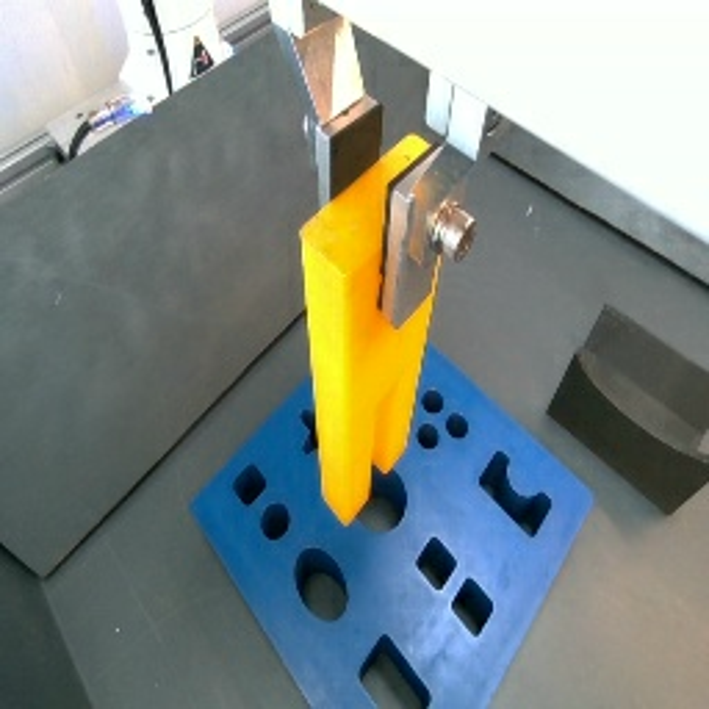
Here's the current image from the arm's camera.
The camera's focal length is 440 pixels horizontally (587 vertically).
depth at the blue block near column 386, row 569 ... 32.0 cm
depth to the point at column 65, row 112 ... 65.4 cm
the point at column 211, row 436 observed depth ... 43.2 cm
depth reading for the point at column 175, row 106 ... 41.1 cm
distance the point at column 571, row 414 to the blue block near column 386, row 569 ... 21.5 cm
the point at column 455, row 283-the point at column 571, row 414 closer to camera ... the point at column 571, row 414
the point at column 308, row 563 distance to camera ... 34.8 cm
